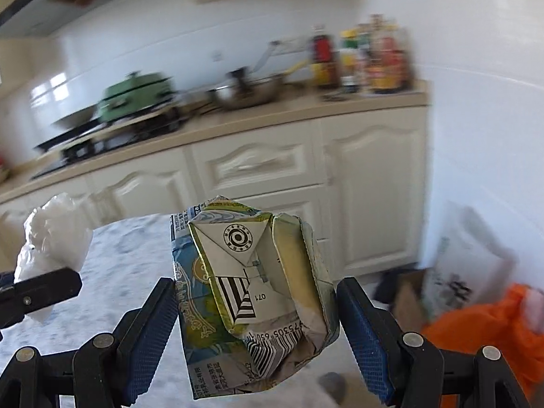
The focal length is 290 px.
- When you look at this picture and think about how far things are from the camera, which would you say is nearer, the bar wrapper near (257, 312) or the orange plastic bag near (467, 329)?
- It looks like the bar wrapper is nearer.
